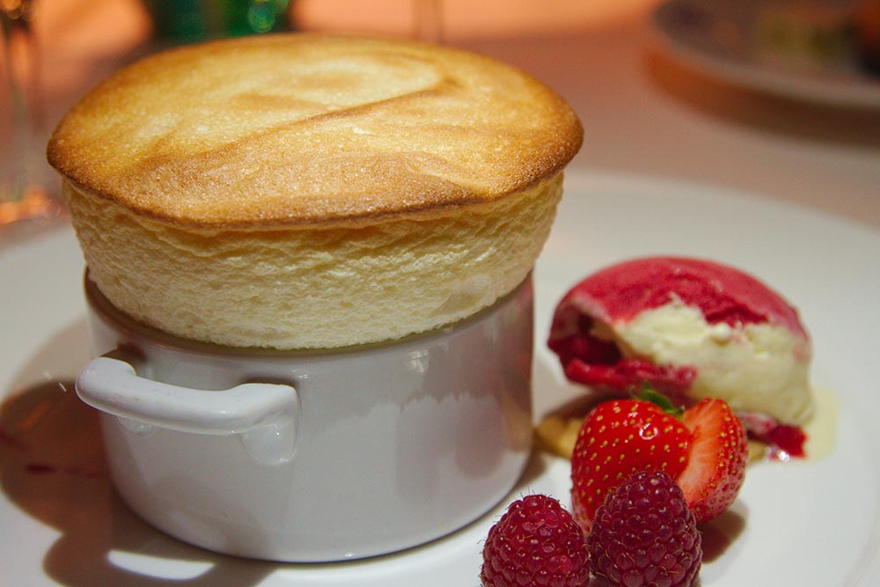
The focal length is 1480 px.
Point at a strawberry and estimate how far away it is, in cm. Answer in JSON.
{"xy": [659, 448], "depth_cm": 29.1}
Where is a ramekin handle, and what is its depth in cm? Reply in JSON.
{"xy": [198, 407], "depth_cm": 25.9}
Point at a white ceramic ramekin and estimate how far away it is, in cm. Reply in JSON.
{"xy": [312, 432], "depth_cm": 27.6}
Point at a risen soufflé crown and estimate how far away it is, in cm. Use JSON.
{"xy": [311, 187], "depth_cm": 26.1}
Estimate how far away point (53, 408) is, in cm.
33.5
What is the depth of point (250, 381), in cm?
27.2
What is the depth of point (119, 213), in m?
0.269
